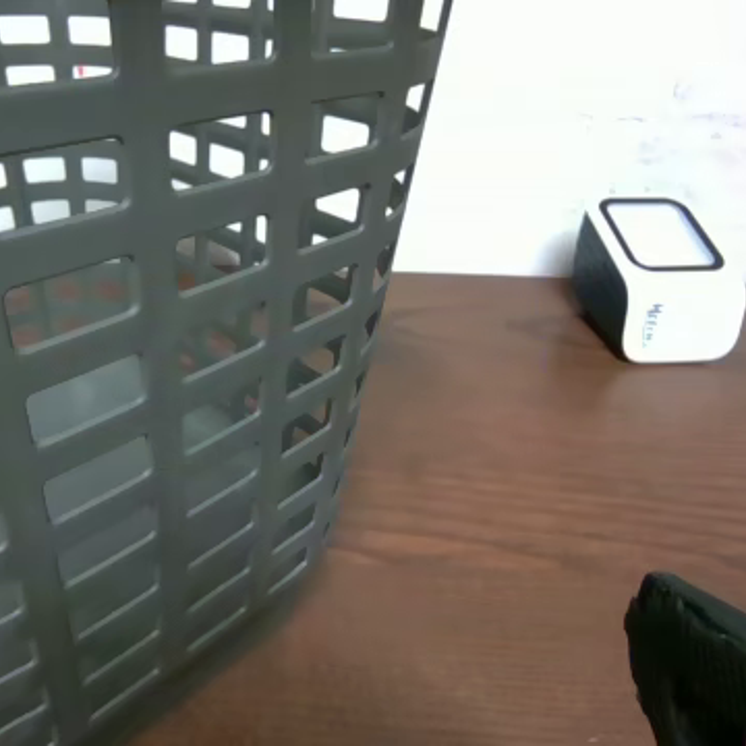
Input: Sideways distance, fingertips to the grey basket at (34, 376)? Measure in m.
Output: Approximately 0.049 meters left.
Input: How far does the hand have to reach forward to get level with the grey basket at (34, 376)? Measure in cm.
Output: Around 4.3 centimeters to go.
